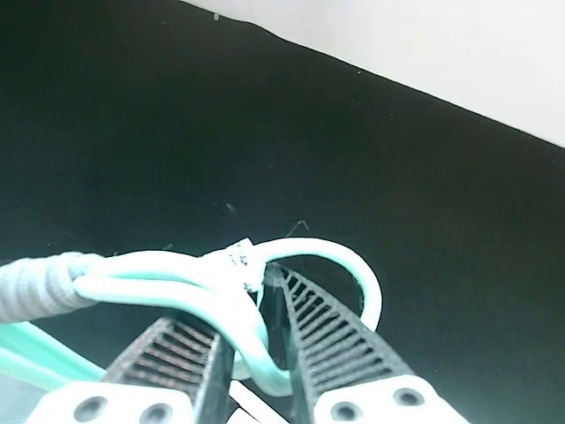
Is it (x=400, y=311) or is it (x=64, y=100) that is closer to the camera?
(x=400, y=311)

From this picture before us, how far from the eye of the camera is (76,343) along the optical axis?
0.323 metres

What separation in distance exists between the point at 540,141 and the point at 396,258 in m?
0.192

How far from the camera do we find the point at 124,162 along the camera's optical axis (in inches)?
16.14

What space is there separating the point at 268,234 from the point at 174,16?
328mm

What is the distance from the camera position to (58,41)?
0.500 meters

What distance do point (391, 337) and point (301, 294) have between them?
0.758 ft

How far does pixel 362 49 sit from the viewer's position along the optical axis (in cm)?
42.0

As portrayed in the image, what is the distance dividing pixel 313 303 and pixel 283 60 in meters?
0.400

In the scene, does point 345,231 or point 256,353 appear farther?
point 345,231

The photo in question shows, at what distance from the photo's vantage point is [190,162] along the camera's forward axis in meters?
0.405

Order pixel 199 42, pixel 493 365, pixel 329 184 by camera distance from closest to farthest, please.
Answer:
1. pixel 493 365
2. pixel 329 184
3. pixel 199 42

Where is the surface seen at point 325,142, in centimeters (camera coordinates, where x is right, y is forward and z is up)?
(4.7, 40.6, 6.4)

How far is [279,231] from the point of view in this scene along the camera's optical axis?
0.358 meters

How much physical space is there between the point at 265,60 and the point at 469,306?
0.331 m

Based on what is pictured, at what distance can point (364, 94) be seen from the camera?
1.412ft

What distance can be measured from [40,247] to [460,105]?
0.431 m

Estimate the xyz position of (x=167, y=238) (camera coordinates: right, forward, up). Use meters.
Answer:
(-0.101, 0.363, -0.029)

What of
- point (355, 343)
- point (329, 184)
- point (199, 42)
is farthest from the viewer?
point (199, 42)

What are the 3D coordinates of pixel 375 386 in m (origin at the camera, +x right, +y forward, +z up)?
(0.019, 0.079, -0.036)

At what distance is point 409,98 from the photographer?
1.390 feet

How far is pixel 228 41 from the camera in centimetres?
48.1

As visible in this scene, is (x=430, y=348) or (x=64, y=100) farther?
(x=64, y=100)
